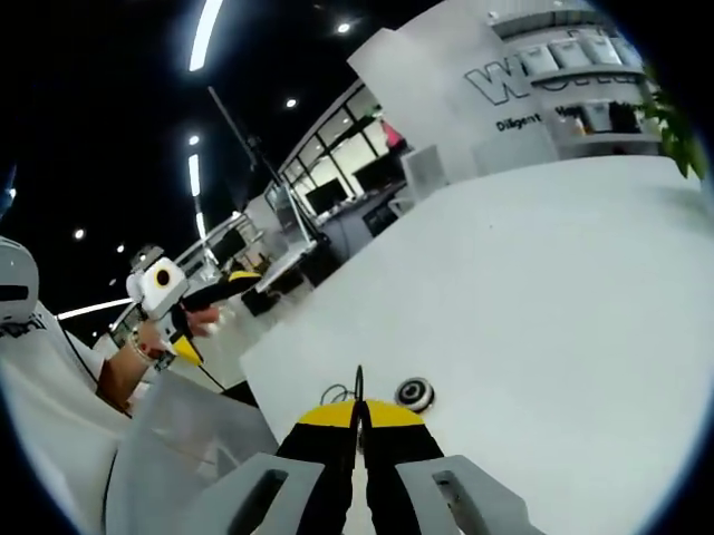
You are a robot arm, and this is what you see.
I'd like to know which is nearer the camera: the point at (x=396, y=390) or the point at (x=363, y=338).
The point at (x=396, y=390).
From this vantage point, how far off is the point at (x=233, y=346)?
323.0 centimetres.
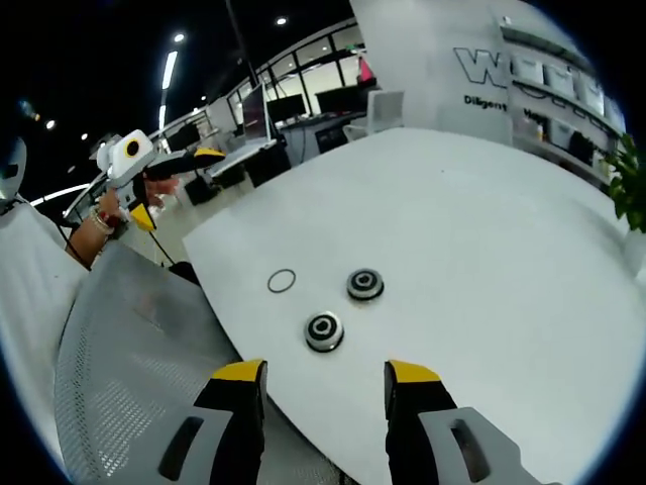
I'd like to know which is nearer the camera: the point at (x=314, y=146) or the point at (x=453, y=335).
The point at (x=453, y=335).
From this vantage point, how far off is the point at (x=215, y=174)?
60.5 centimetres.
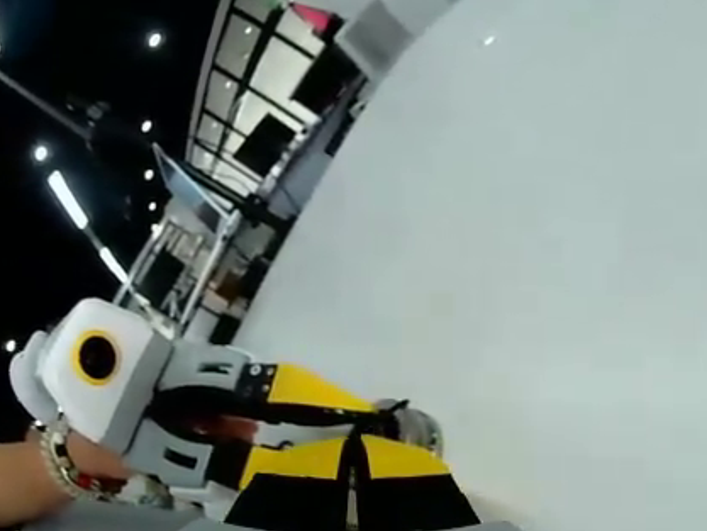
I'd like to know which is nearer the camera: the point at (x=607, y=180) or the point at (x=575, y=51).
The point at (x=607, y=180).
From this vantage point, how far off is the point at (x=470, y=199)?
21.1 centimetres.
